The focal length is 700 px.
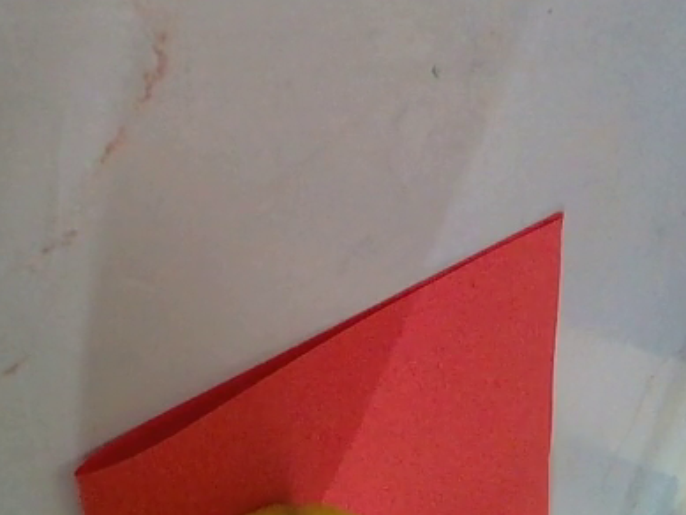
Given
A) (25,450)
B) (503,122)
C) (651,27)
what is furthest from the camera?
(651,27)

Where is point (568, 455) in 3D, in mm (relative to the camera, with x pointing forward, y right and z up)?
(157, 50, -44)

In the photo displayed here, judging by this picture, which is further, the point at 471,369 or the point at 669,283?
the point at 669,283

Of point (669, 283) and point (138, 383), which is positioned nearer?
point (138, 383)

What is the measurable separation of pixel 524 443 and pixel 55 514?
3.87 inches

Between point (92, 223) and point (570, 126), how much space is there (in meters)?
0.091

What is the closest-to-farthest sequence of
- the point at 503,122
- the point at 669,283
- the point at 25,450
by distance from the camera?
the point at 25,450 < the point at 503,122 < the point at 669,283

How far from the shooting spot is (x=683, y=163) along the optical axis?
17.0cm

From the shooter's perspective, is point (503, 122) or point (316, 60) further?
point (503, 122)

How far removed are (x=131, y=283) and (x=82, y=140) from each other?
15mm

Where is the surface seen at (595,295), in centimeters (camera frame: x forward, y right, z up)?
(14.9, 5.2, -0.8)

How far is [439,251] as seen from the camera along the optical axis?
0.344 ft

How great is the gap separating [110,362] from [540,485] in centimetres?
11.1

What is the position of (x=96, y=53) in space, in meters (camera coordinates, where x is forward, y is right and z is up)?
(0.060, -0.022, 0.018)

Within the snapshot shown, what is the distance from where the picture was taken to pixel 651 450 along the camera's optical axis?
0.201 m

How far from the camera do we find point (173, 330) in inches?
2.85

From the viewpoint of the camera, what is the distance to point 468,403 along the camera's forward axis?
120 mm

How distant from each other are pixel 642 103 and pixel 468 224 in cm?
6.1

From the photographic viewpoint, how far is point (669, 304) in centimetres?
18.4

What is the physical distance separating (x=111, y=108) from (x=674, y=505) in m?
0.233

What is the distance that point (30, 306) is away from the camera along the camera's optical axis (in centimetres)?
6.0

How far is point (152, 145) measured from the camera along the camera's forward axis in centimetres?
6.6

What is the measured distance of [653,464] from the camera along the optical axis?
0.206m
